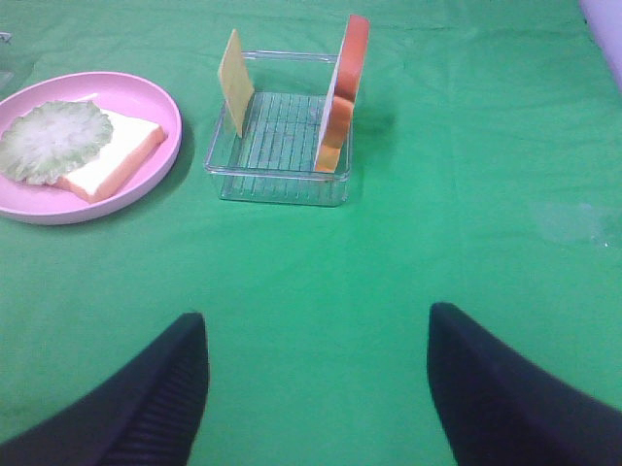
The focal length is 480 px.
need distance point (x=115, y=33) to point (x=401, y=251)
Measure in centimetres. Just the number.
49.3
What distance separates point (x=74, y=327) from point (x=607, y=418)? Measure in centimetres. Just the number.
39.1
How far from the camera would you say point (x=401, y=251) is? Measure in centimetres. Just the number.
42.8
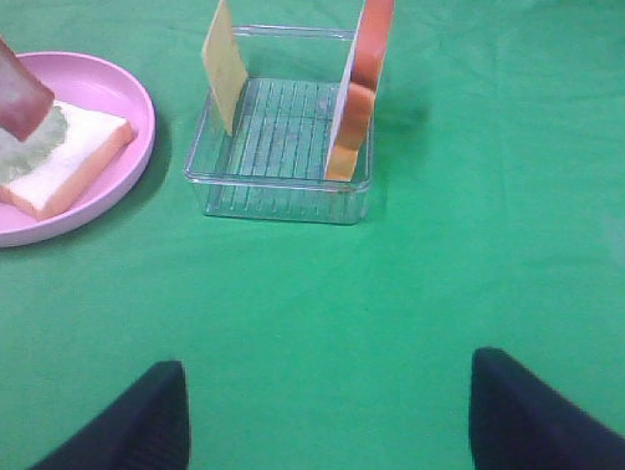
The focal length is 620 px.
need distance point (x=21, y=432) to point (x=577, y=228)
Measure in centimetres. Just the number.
39.3
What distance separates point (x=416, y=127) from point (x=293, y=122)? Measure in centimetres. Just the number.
10.6
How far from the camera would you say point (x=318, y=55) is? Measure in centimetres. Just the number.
59.2
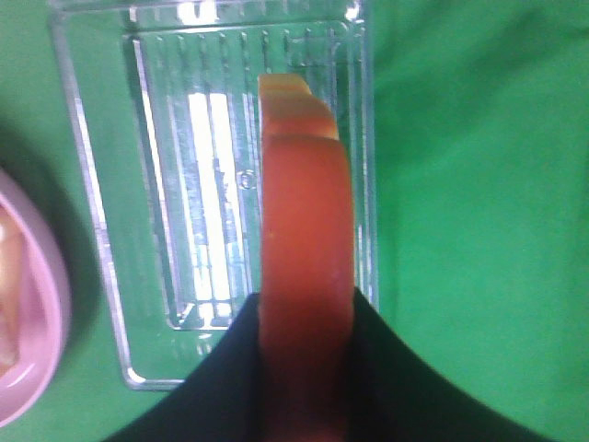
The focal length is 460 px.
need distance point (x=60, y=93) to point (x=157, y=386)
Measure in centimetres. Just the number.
17.0
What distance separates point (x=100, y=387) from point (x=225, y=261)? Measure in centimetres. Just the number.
12.7
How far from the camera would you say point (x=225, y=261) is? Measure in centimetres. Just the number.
27.2
